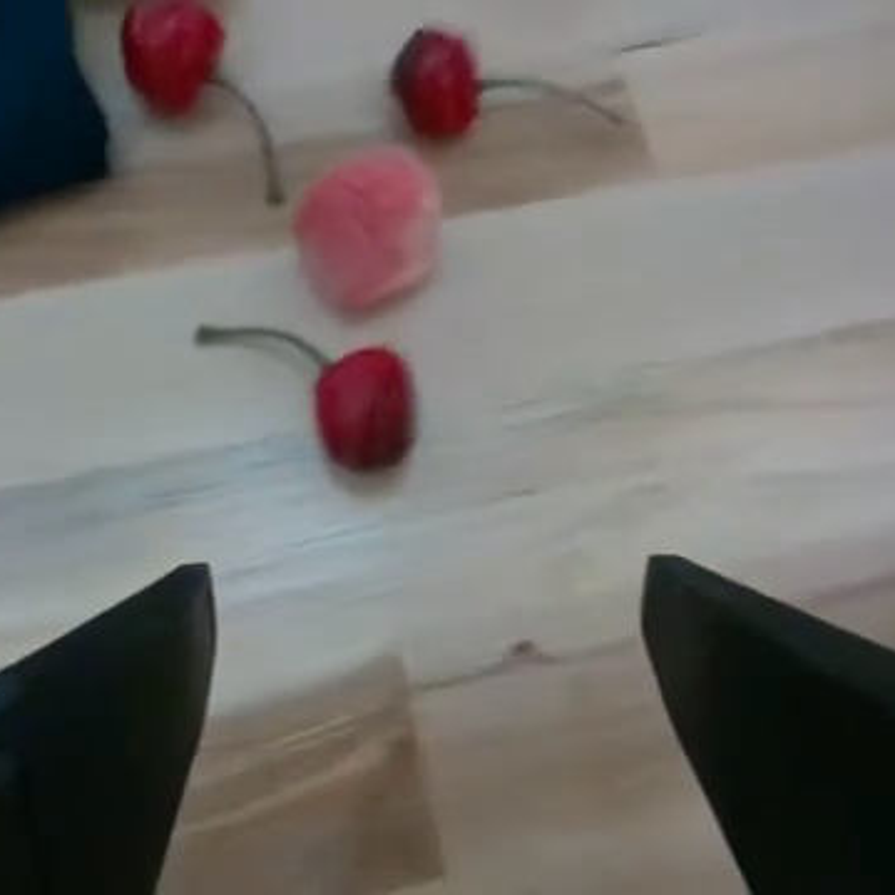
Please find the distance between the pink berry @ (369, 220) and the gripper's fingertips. 8.0 cm.
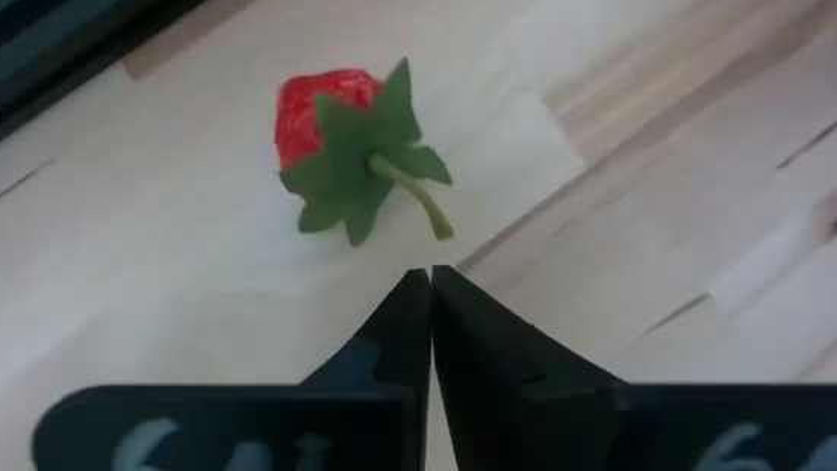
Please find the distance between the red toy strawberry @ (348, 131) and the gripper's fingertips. 3.9 cm.
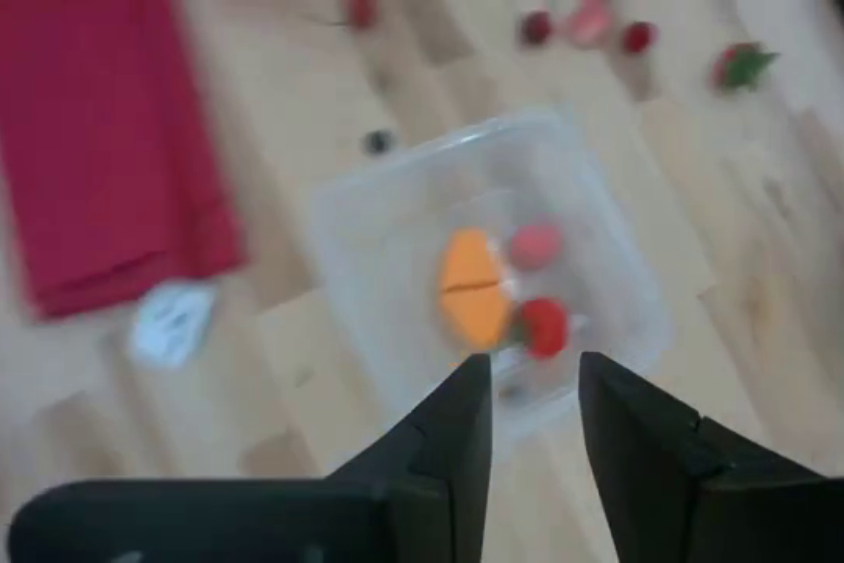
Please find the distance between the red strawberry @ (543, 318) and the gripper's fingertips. 21.7 cm.
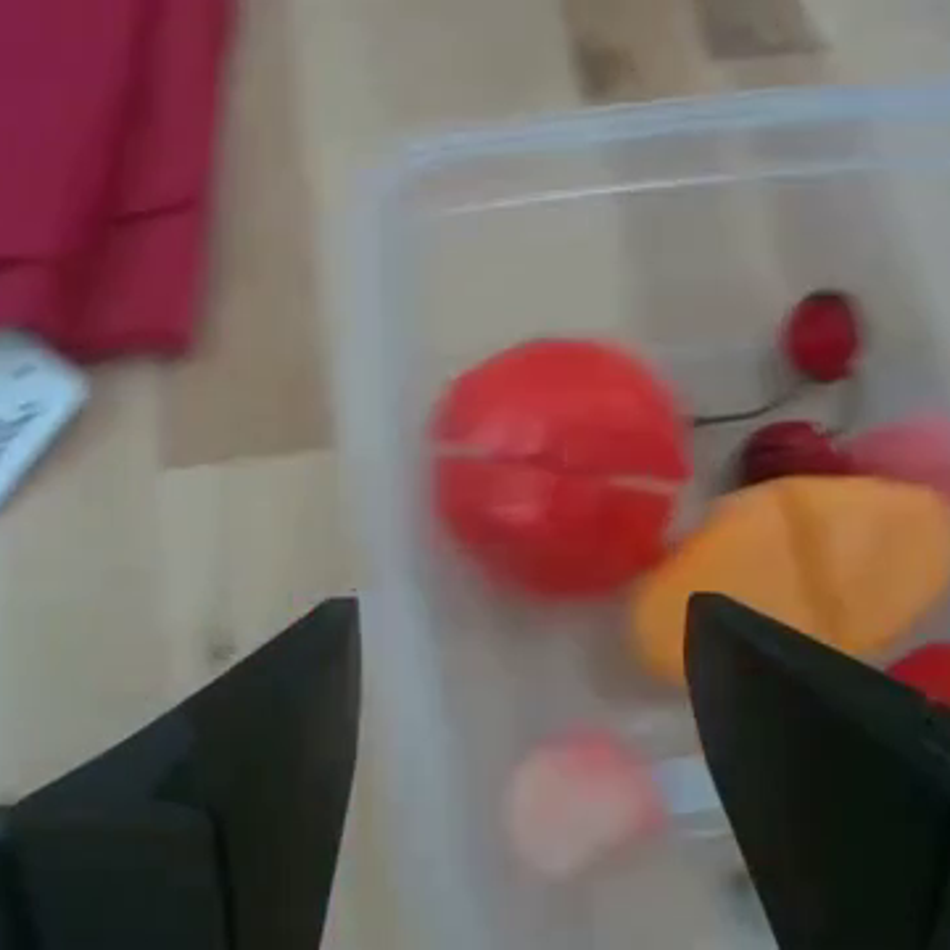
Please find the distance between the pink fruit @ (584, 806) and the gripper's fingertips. 10.7 cm.
